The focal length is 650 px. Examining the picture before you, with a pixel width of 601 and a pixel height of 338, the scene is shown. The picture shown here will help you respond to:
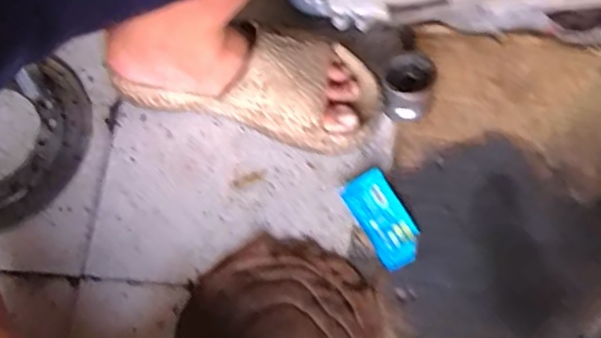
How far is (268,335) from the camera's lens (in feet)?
1.753

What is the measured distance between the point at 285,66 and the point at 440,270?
228 mm

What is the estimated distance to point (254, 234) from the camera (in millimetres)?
582

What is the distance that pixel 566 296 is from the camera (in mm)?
556

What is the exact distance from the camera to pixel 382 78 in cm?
62.7

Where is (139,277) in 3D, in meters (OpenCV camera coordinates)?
(-0.144, 0.097, 0.566)

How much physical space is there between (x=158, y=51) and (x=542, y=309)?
0.393m

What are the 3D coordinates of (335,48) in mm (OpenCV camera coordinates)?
(33, -118, 646)

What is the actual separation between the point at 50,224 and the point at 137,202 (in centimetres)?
8.3

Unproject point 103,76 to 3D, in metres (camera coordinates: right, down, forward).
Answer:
(-0.209, -0.097, 0.670)

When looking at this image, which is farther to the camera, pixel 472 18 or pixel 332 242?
pixel 472 18

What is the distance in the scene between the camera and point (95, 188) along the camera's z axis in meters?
0.612

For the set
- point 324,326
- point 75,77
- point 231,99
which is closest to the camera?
point 324,326

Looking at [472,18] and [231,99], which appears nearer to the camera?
[231,99]

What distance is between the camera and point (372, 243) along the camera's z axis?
574 millimetres

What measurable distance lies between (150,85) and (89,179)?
4.32 inches

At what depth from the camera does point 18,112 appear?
2.143 feet

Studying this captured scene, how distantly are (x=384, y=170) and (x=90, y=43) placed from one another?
36.4cm

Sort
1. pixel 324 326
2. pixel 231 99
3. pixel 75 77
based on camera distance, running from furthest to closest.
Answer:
1. pixel 75 77
2. pixel 231 99
3. pixel 324 326

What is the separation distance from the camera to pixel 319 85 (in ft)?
1.994

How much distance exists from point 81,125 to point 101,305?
195 millimetres

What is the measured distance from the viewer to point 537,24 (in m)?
0.698
